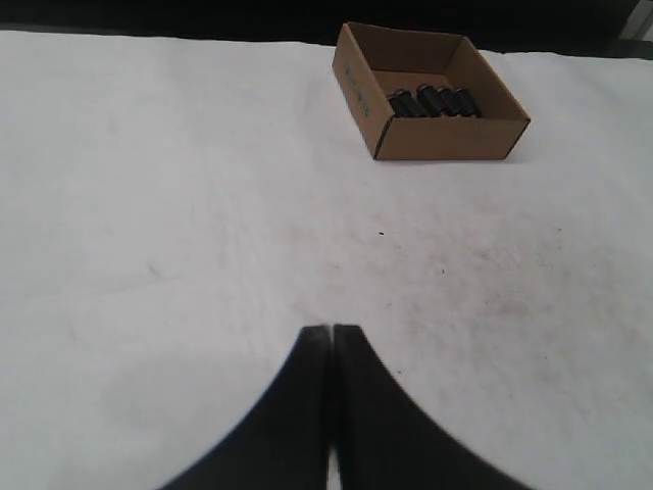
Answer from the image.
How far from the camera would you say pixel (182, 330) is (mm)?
I'd say 306 mm.
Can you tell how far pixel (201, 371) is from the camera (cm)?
29.3 cm.
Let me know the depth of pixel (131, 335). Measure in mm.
297 mm.
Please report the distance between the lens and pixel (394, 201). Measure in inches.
Roughly 17.0 in from the viewpoint.
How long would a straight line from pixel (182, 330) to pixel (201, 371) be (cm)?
2.9 cm or so.
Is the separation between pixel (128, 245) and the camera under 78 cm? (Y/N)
Y
